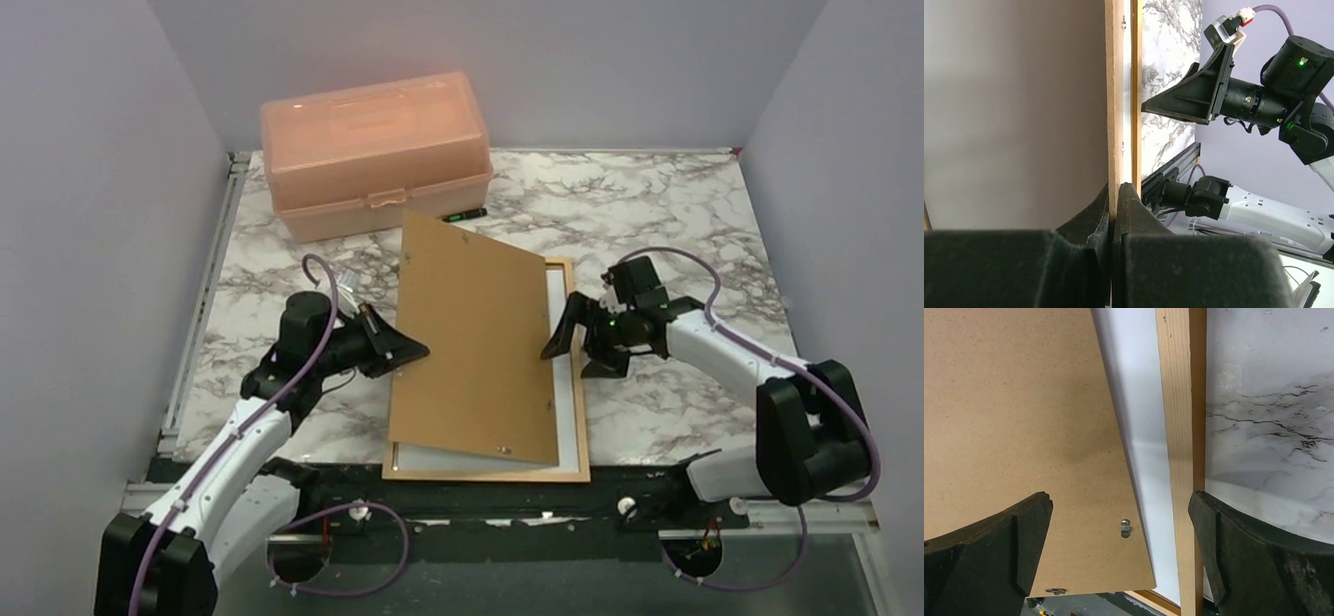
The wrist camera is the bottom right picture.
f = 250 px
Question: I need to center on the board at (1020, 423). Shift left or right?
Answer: left

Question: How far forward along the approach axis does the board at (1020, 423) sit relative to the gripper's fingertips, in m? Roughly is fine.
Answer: 0.05 m

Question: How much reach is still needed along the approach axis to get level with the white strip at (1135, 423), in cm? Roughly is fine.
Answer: 5 cm

